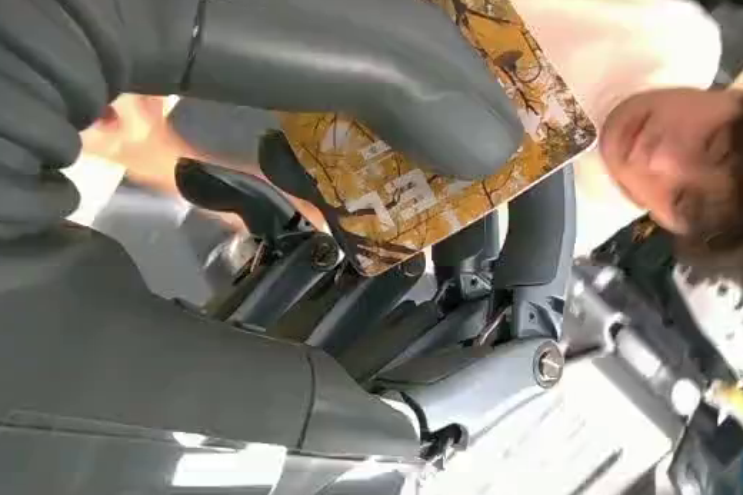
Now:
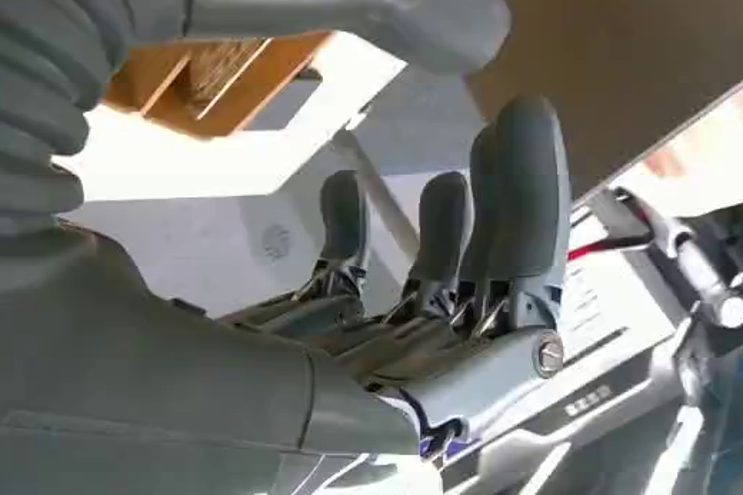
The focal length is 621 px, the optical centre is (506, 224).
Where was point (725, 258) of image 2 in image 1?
[665, 342]
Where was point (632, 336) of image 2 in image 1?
[629, 458]
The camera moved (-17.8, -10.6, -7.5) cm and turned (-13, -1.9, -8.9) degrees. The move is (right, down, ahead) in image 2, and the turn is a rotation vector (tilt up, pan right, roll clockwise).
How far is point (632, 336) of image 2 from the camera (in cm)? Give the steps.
Same point in image 1: (629, 458)
Lens distortion: small
Without the rotation = (629, 458) rotated by (13, 1.9, 8.9) degrees = (617, 325)
Parallax in x = 617 - 632 = -15 px
Pixels from centre = 617 - 506 = 111 px
Depth = (focal length * move right - pixels from centre * move ahead) / parallax = (621 * (-17.8) - 111 * (-7.5)) / (-15) = (-11053.8 - (-832.5)) / (-15) = -10221.3 / (-15) = 681.4 cm
